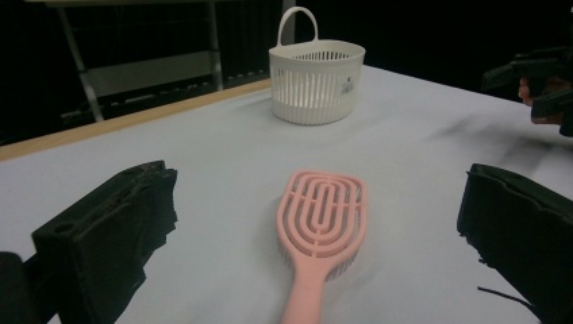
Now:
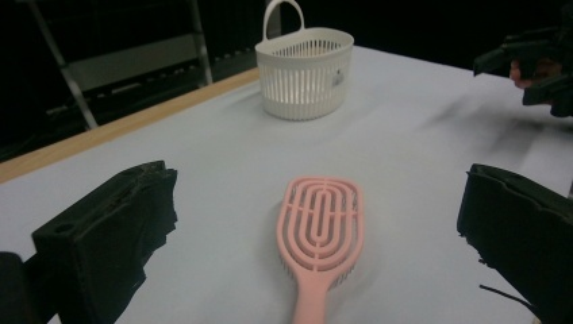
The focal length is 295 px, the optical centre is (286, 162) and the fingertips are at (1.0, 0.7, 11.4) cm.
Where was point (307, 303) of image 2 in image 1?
[303, 288]
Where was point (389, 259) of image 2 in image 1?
[392, 257]
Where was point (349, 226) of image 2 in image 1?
[351, 216]
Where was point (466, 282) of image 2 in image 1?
[467, 282]
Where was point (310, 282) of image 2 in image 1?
[308, 268]
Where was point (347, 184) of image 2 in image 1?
[352, 179]
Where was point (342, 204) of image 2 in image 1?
[346, 196]
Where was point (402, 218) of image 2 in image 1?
[406, 219]
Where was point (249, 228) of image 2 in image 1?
[248, 219]
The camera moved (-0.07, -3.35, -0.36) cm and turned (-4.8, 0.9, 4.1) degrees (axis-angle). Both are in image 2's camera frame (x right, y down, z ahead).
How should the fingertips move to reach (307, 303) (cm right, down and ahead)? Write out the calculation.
Same point in image 1: (303, 288)
Lens distortion: small
With the camera's turn undone = (303, 288) rotated by (4.8, -0.9, -4.1) degrees = (306, 258)
Parallax in y = 258 - 303 = -45 px
Pixels from centre = 258 - 162 = 96 px
Depth = (focal length * move down - pixels from centre * move ahead) / parallax = (295 * (-3.35) - 96 * (-0.36)) / (-45) = (-988.25 - (-34.56)) / (-45) = -953.69 / (-45) = 21.2 cm
Right of the camera ≈ 1.5 cm
Down from the camera ≈ 10.3 cm
Offset = (right, down, depth) - fingertips = (1.5, 10.3, 21.2) - (1.0, 0.7, 11.4) = (0.5, 9.6, 9.8) cm
Between the fingers? no
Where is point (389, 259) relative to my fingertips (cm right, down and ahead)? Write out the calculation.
Same point in image 1: (392, 257)
Lens distortion: small
With the camera's turn undone = (392, 257) rotated by (4.8, -0.9, -4.1) degrees = (390, 223)
Parallax in y = 223 - 259 = -36 px
Pixels from centre = 223 - 162 = 61 px
Depth = (focal length * move down - pixels from centre * move ahead) / parallax = (295 * (-3.35) - 61 * (-0.36)) / (-36) = (-988.25 - (-21.96)) / (-36) = -966.29 / (-36) = 26.8 cm
Right of the camera ≈ 9.5 cm
Down from the camera ≈ 8.9 cm
Offset = (right, down, depth) - fingertips = (9.5, 8.9, 26.8) - (1.0, 0.7, 11.4) = (8.5, 8.2, 15.4) cm
Between the fingers? no
